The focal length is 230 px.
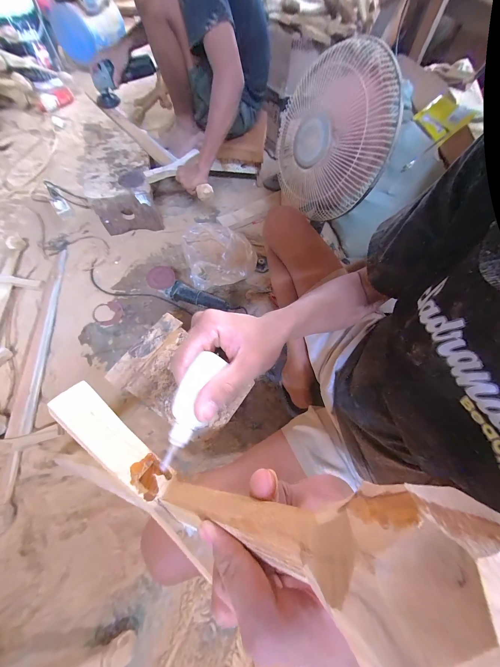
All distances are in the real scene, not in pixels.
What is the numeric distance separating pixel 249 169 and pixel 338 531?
1.280 meters

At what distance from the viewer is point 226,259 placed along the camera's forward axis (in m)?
0.881

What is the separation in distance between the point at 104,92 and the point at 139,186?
22.44 inches

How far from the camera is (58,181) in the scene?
1.133m

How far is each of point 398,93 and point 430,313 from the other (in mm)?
496

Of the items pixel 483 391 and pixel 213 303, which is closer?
pixel 483 391

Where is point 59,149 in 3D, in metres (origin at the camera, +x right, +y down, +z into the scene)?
(-0.991, -0.958, 1.183)

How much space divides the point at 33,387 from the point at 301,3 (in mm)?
1666

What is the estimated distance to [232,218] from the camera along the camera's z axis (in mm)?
1007

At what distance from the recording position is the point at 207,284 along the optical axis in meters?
0.889

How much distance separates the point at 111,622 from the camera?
1.808ft

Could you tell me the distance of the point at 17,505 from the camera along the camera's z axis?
0.627 meters

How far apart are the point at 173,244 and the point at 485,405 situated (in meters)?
1.073

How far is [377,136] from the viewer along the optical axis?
0.486m

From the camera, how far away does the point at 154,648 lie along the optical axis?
54.0cm

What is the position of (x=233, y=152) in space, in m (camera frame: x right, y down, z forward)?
(-0.067, -0.732, 0.923)

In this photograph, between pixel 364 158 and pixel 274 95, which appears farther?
pixel 274 95

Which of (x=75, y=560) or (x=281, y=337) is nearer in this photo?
(x=281, y=337)

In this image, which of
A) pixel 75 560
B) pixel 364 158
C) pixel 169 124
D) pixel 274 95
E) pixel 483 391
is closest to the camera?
pixel 483 391

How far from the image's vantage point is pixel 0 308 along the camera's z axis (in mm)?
810

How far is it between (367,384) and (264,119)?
1128mm

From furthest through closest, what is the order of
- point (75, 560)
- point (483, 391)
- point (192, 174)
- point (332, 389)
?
point (192, 174) > point (75, 560) > point (332, 389) > point (483, 391)

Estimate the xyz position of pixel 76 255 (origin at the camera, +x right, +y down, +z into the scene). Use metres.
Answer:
(-0.698, -0.316, 0.917)
